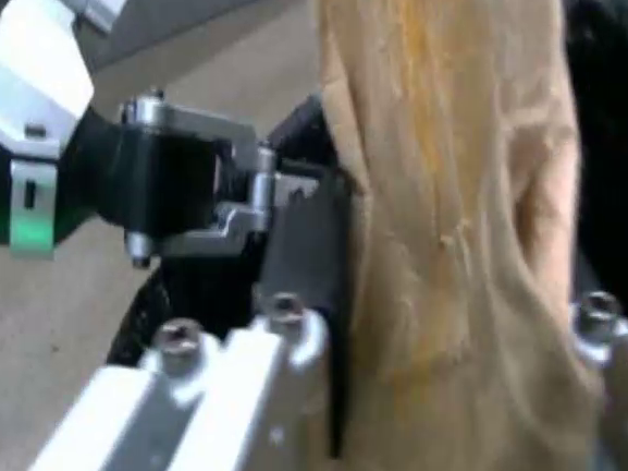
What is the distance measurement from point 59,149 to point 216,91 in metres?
0.673

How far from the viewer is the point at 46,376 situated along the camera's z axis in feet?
1.995

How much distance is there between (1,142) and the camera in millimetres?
170

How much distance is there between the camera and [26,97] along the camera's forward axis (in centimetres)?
17.2

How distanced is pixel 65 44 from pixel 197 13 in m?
0.776

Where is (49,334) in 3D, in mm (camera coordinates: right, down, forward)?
(-299, 84, 636)

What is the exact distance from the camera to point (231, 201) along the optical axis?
204mm

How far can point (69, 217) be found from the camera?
18.6 cm

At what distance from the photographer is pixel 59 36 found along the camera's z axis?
181mm

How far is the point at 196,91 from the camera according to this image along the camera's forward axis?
0.834 meters

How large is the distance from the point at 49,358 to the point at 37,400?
0.038 meters

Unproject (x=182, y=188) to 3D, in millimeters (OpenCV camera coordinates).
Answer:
(-44, -12, 184)

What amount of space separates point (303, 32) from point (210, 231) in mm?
733

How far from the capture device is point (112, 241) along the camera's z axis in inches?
27.51

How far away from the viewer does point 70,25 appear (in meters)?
0.184

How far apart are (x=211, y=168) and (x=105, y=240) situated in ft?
1.825

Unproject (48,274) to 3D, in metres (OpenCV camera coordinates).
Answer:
(-0.325, 0.035, 0.685)
